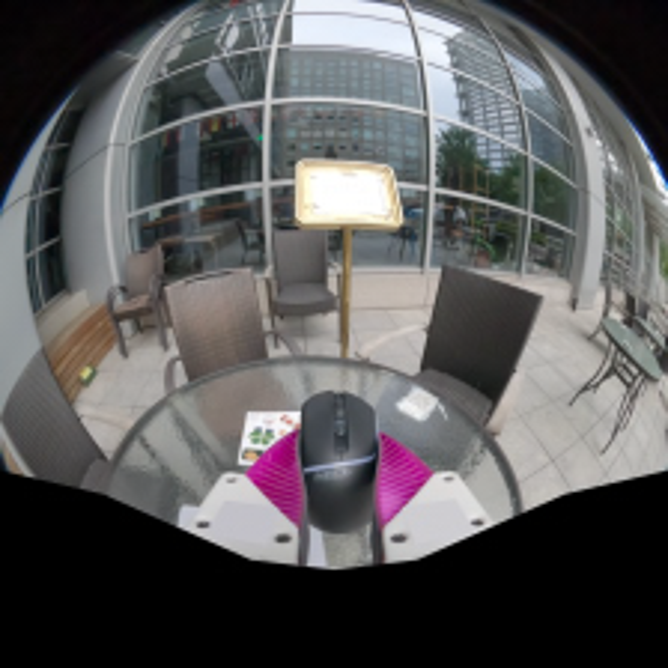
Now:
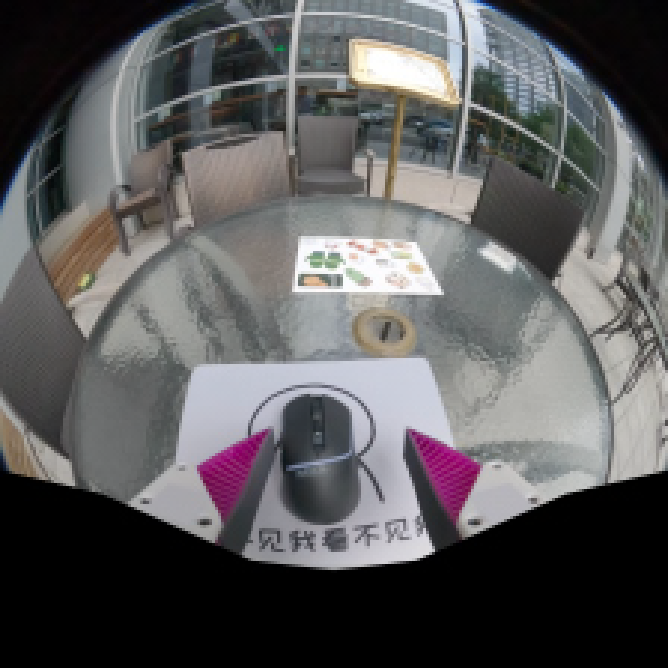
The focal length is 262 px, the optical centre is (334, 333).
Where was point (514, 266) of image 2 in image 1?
[432, 411]
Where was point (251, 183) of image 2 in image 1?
[227, 319]
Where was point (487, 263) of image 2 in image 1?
[403, 417]
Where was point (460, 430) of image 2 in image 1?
[332, 558]
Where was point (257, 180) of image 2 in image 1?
[232, 316]
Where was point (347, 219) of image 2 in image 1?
[286, 389]
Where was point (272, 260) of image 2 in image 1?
[227, 435]
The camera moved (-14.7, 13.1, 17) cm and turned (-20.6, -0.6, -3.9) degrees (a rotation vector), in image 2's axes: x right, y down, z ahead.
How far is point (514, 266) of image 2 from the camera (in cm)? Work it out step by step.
Same point in image 1: (432, 411)
Lens distortion: too large to triangulate
Depth ≈ 44.6 cm
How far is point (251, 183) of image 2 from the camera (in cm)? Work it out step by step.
Same point in image 1: (227, 319)
Lens distortion: too large to triangulate
Depth ≈ 101.9 cm
